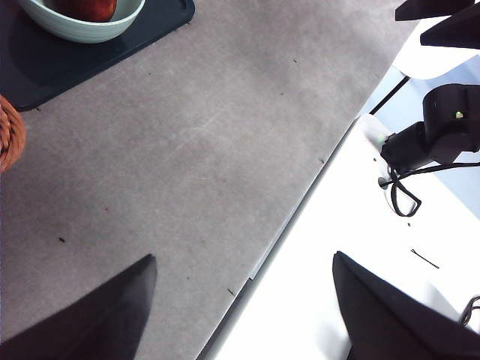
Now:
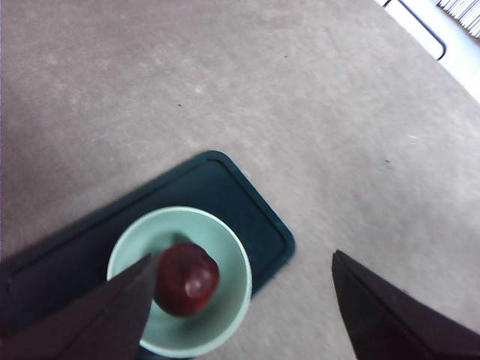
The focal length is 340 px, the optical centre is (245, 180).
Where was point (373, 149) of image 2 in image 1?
out of view
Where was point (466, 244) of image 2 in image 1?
[351, 39]
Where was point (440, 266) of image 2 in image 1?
[328, 49]
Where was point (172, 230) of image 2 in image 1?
out of view
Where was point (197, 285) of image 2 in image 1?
out of view
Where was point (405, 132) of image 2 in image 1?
out of view
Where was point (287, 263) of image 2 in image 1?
[190, 23]
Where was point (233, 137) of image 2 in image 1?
out of view
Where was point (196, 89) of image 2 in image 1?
out of view
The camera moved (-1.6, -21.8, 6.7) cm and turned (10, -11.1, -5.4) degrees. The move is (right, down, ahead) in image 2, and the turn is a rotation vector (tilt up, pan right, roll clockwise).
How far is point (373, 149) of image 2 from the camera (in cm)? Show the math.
Same point in image 1: out of view, so can't triangulate
Depth by eye ≈ 54.2 cm
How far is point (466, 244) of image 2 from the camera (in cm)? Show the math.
Same point in image 1: (351, 39)
Lens distortion: small
Corrected for the turn = (351, 39) rotated by (-10, 11.1, 5.4) degrees = (432, 110)
Disparity in y = 110 - 244 = -134 px
Pixels from centre = 110 - 180 = -70 px
Depth = (focal length × move down - pixels from centre × move ahead) / disparity = (340 × (-21.8) - (-70) × 6.7) / (-134) = (-7412 - (-469)) / (-134) = -6943 / (-134) = 51.8 cm
